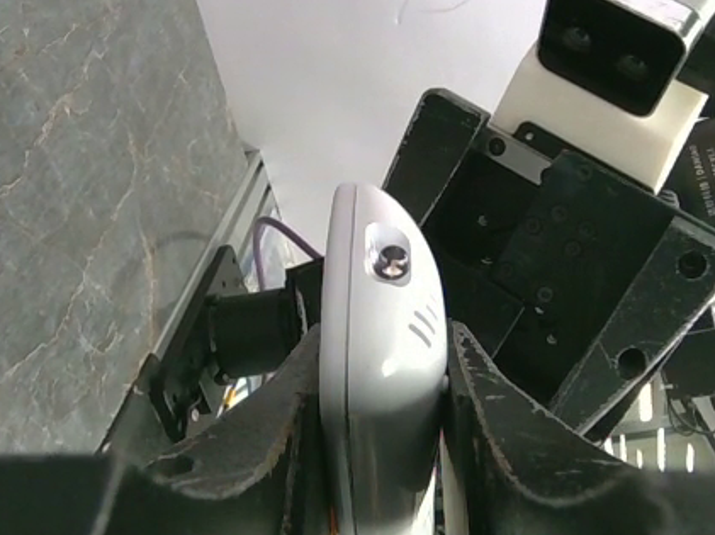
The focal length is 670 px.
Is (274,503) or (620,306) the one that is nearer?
(274,503)

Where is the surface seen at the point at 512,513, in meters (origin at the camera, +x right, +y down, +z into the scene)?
(0.015, 0.023, 0.063)

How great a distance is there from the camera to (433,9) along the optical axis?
2.214 ft

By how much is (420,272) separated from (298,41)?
0.64 metres

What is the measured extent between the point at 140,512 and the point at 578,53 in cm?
19.1

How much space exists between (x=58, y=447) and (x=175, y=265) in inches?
7.39

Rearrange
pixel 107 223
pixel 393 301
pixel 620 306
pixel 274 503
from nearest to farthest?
pixel 274 503
pixel 393 301
pixel 620 306
pixel 107 223

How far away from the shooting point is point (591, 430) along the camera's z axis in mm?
206

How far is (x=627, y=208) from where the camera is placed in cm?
19.6

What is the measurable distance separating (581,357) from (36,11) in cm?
33.8

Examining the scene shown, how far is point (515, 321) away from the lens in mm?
209

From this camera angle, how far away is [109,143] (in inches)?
16.69

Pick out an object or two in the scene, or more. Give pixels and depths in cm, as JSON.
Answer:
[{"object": "remote", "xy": [381, 401], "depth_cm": 9.5}]

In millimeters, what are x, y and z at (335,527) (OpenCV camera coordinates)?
(-3, 40, 104)

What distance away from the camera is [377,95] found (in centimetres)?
72.6

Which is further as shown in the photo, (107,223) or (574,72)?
(107,223)

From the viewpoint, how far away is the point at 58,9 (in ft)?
1.27

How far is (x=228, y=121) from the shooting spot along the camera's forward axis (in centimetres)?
67.7
